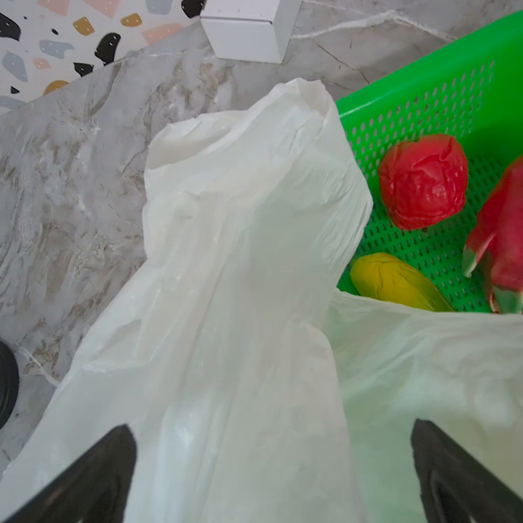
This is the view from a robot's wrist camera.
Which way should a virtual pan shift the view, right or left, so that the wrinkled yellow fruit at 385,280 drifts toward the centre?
Right
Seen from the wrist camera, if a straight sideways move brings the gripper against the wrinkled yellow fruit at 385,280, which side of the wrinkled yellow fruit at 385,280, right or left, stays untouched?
Right
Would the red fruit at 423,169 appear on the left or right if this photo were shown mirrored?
Left
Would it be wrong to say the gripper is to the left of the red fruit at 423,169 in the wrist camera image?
No
